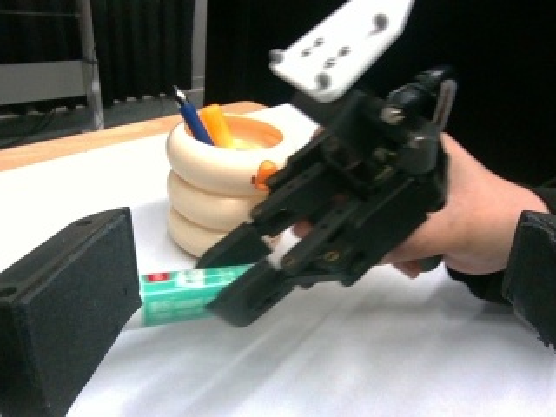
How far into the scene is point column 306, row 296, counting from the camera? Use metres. The camera is 0.293 metres from point column 306, row 296.
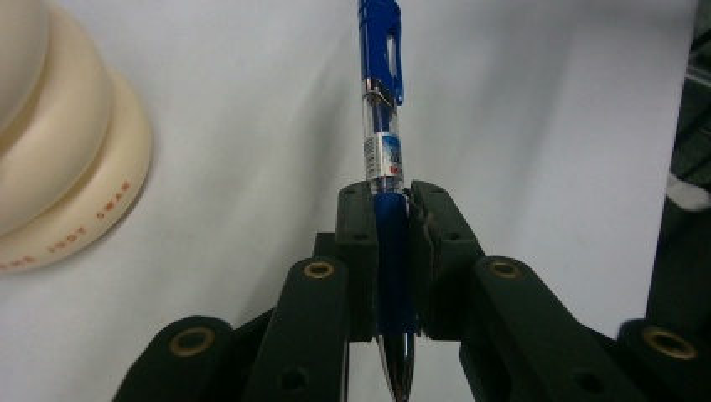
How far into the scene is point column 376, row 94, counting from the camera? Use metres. The camera is 0.104 metres from point column 376, row 94.
